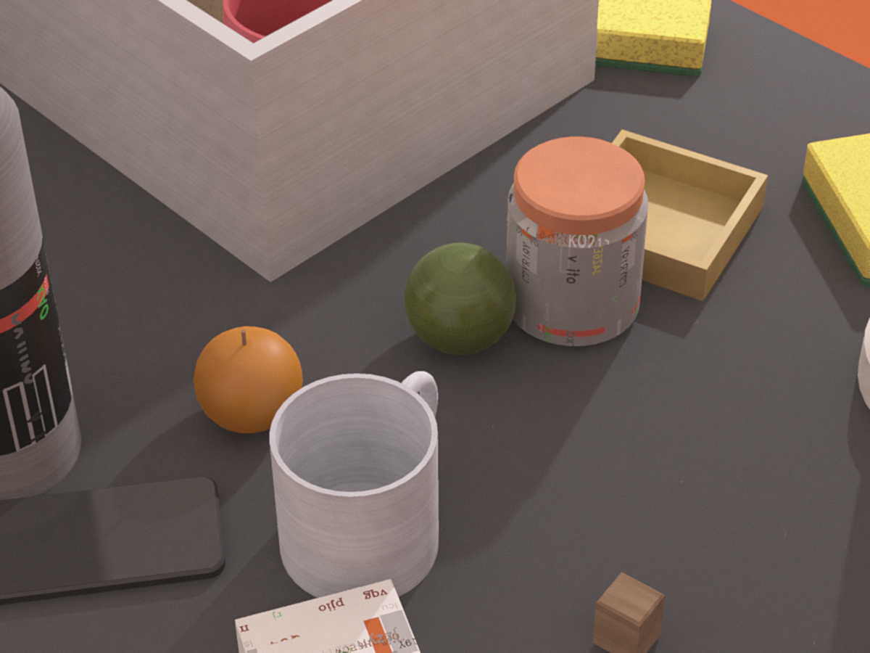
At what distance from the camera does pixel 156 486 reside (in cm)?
109.6

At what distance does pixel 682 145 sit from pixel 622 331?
0.642 feet

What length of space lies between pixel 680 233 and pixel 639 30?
186 millimetres

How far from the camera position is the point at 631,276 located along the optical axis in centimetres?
115.9

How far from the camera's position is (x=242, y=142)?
116.7cm

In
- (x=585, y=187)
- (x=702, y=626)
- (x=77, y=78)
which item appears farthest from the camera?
(x=77, y=78)

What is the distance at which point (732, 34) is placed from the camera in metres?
1.419

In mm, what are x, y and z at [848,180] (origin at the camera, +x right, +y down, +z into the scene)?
(263, -93, 1247)

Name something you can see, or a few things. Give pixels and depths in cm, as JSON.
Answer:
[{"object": "jar", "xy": [576, 240], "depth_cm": 112.4}, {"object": "block", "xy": [628, 617], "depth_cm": 99.4}]

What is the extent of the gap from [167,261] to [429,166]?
184 mm

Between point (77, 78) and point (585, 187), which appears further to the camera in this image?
point (77, 78)

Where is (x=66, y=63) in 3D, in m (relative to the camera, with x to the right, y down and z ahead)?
(-0.242, -0.173, 1.289)

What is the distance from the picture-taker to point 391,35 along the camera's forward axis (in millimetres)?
1192

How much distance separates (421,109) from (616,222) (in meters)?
0.189

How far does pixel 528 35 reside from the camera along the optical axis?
1.296 meters

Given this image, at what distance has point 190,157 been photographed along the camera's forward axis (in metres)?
1.226

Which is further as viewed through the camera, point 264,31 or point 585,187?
point 264,31

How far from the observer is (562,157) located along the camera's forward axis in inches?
45.34
